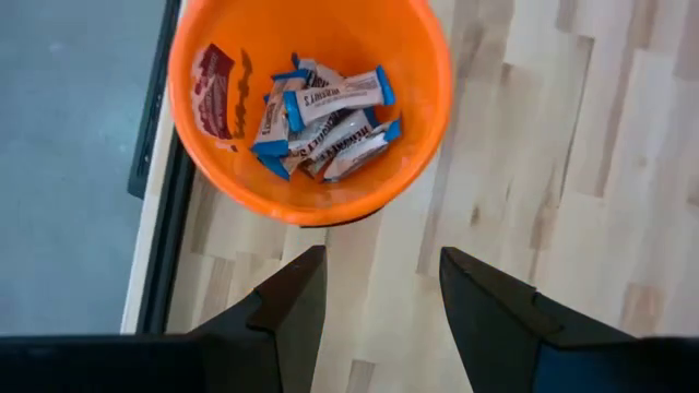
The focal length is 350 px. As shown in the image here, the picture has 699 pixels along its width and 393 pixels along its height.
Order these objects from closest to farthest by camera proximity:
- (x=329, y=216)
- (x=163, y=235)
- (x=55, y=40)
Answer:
1. (x=329, y=216)
2. (x=163, y=235)
3. (x=55, y=40)

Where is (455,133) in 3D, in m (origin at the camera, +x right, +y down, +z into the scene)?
(0.102, -0.066, 0.350)

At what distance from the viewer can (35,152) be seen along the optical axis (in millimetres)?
1129

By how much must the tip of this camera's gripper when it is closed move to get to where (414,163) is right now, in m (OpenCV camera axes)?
(0.027, -0.041, 0.104)

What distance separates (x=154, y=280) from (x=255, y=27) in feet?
0.789

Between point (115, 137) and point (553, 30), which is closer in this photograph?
point (553, 30)

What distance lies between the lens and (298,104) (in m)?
0.287

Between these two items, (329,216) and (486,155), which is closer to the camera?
(329,216)

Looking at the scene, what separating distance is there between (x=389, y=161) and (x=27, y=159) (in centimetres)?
139.0

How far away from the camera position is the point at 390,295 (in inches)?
13.86

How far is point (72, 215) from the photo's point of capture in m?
1.141

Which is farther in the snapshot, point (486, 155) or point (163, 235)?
point (486, 155)

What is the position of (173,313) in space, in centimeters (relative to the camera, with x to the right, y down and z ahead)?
(-17.4, 11.1, 34.1)

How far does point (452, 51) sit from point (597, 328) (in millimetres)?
337

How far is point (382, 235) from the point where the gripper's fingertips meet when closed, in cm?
24.1

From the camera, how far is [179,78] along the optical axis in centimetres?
20.8

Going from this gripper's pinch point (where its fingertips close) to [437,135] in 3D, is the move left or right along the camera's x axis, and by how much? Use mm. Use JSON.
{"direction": "right", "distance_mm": 41}

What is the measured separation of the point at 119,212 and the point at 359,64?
1.148 meters

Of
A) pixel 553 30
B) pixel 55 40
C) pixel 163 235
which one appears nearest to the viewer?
pixel 163 235

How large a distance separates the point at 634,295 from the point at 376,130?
32.5cm

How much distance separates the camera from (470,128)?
0.351 m

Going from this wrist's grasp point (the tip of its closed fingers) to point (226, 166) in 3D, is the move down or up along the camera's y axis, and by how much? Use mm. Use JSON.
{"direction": "up", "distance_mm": 40}

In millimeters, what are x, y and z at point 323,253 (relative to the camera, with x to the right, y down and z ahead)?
(-8, 15, 101)

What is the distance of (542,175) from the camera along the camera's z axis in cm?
35.6

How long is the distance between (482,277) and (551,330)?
24 millimetres

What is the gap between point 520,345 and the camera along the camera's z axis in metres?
0.065

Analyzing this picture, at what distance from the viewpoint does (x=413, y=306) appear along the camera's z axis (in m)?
0.354
